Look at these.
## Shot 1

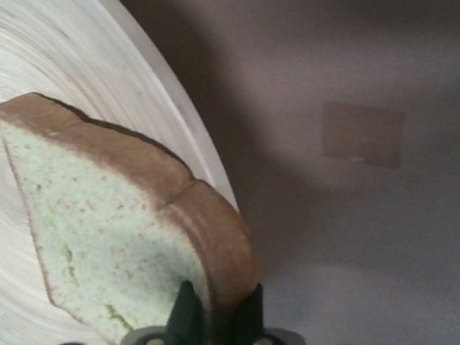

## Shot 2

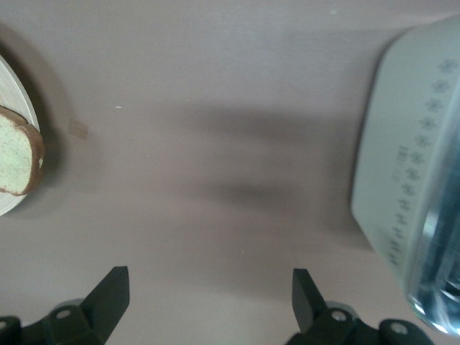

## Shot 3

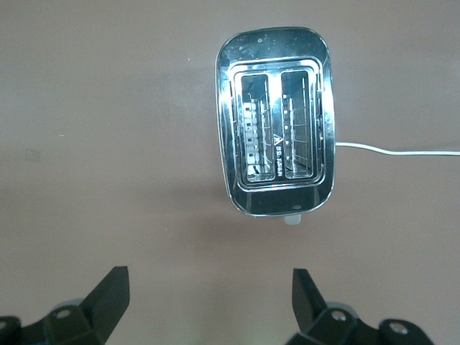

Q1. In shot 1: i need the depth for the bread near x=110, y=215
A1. 16.6cm

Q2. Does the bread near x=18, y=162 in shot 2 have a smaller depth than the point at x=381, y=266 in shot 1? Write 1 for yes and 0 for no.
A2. 0

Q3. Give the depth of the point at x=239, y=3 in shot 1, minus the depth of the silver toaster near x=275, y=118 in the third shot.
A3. -20.6cm

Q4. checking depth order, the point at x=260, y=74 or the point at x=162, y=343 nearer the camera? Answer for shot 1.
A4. the point at x=162, y=343

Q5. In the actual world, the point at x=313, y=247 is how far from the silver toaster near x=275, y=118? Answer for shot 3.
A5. 33.8cm

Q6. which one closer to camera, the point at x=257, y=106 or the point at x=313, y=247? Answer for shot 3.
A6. the point at x=257, y=106

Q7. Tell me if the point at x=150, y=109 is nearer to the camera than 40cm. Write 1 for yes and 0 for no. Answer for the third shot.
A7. 0

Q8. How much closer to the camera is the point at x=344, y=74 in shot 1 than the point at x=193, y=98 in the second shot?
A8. 20.4cm

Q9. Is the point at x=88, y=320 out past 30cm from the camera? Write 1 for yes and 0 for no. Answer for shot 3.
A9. 0

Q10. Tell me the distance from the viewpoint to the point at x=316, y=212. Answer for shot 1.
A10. 19.1cm

